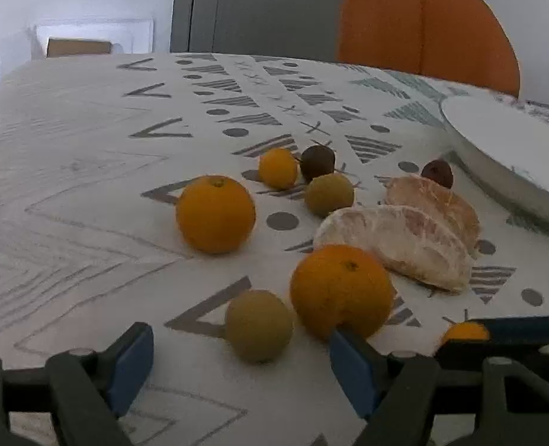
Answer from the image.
How far is the orange chair located at 424,23 to the white plate located at 539,166, in centimetres? Format: JSON Answer: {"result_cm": 58.2}
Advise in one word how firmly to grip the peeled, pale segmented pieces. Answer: Gently
The patterned tablecloth located at 42,189 — depth, in centimetres? Format: JSON Answer: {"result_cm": 22.6}
From the camera's viewpoint, is the surface at 100,259 closer in than the green-brown fruit located at 259,326? Format: JSON Answer: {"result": false}
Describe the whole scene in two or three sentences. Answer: Several round fruits or fruit-like objects in orange, yellow-green and dark brown are scattered on a light surface with a dark geometric pattern, along with some pale segmented pieces. A white dish sits at the right edge, and a brownish-orange curved shape is visible in the background. The gripper's dark parts with blue-grey tips show along the bottom.
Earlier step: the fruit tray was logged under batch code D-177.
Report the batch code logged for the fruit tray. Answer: The fruit tray was logged under batch code D-177.
am i right that the white plate located at 539,166 is further from camera than the orange chair located at 424,23
Format: JSON Answer: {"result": false}
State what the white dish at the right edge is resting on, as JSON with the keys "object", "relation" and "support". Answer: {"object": "white dish", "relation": "on", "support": "patterned table surface"}
